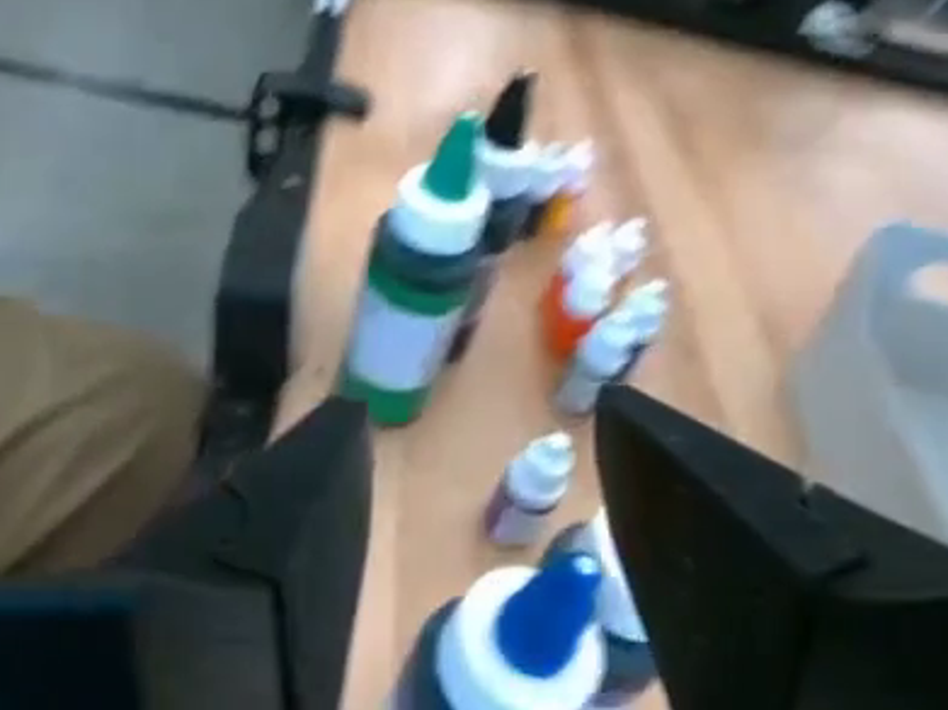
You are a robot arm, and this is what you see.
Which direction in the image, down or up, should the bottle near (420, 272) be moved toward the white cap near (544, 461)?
Down.
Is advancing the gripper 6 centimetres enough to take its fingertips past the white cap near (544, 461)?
No.
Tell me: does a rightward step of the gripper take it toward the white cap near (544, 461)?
Yes.
